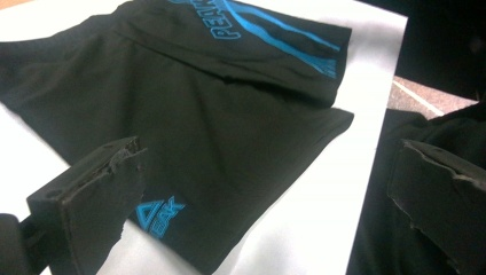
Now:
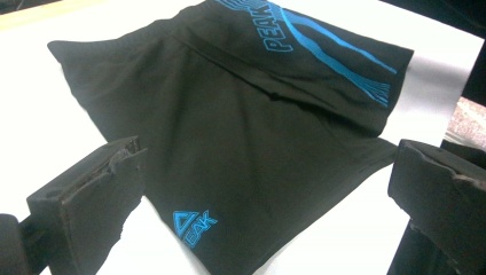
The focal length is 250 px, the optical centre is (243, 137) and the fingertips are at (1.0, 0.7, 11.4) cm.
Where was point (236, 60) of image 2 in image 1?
[184, 49]
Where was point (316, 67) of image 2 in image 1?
[266, 49]
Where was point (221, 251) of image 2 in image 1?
[192, 235]
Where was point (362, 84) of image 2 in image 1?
[311, 61]
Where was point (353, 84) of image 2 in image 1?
[303, 61]
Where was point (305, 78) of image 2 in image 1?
[256, 60]
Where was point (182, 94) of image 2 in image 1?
[131, 87]
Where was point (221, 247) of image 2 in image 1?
[191, 231]
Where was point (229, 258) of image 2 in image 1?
[202, 240]
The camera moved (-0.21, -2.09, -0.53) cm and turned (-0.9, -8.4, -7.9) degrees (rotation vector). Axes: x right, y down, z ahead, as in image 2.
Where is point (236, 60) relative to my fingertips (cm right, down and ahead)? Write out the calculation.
Same point in image 1: (184, 49)
Lens distortion: small
Corrected for the turn = (184, 49) rotated by (0.9, 8.4, 7.9) degrees = (234, 42)
Parallax in y = 42 - 60 = -18 px
Pixels from centre = 42 - 137 = -95 px
Depth = (focal length * move down - pixels from centre * move ahead) / parallax = (250 * (-2.09) - (-95) * (-0.53)) / (-18) = (-522.5 - 50.35) / (-18) = -572.85 / (-18) = 31.8 cm
Right of the camera = (x - centre x) * depth / focal length = (236 - 243) * 31.8 / 250 = -0.9 cm
Down from the camera = (y - centre y) * depth / focal length = (60 - 137) * 31.8 / 250 = -9.8 cm
Offset = (right, down, depth) - fingertips = (-0.9, -9.8, 31.8) - (1.0, 0.7, 11.4) = (-1.9, -10.5, 20.4) cm
If I closed now, would that point be between the fingertips? no
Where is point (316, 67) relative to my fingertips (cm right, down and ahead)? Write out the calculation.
Same point in image 1: (266, 49)
Lens distortion: small
Corrected for the turn = (266, 49) rotated by (0.9, 8.4, 7.9) degrees = (317, 49)
Parallax in y = 49 - 67 = -18 px
Pixels from centre = 49 - 137 = -88 px
Depth = (focal length * move down - pixels from centre * move ahead) / parallax = (250 * (-2.09) - (-88) * (-0.53)) / (-18) = (-522.5 - 46.64) / (-18) = -569.14 / (-18) = 31.6 cm
Right of the camera ~ 9.4 cm
Down from the camera ~ -9.0 cm
Offset = (right, down, depth) - fingertips = (9.4, -9.0, 31.6) - (1.0, 0.7, 11.4) = (8.4, -9.7, 20.2) cm
If I closed now, would that point be between the fingertips? no
